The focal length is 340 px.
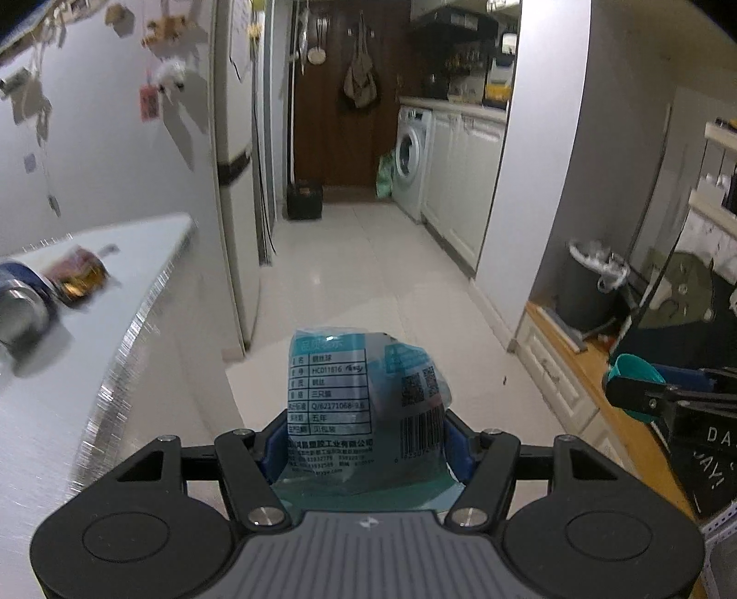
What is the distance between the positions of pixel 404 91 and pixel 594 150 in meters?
2.21

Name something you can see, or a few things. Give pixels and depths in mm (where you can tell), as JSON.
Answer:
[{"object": "white table", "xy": [115, 286], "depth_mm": 246}, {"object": "crumpled teal-and-clear plastic wrapper", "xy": [359, 392]}, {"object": "small brown wrapper", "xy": [78, 274], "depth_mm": 226}]

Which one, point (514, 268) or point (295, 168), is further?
point (295, 168)

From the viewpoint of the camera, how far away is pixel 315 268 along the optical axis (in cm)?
178.6

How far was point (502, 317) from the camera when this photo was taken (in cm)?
139.8

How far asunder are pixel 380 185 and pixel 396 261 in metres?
1.21

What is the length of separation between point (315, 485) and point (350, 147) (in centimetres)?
302.6

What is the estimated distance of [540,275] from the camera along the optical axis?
3.712 feet

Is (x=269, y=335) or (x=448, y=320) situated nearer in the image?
(x=269, y=335)

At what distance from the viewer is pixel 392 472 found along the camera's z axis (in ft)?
0.38

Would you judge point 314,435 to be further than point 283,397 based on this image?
No

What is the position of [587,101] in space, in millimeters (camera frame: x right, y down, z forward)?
(679, -725, 709)

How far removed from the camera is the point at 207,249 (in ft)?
3.07

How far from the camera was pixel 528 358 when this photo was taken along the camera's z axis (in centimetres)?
123.7

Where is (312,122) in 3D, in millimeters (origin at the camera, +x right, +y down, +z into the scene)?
(-453, -1756, 2412)

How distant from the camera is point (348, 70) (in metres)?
2.18

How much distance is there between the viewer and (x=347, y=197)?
275.9 cm

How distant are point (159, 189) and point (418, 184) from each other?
182.4 cm
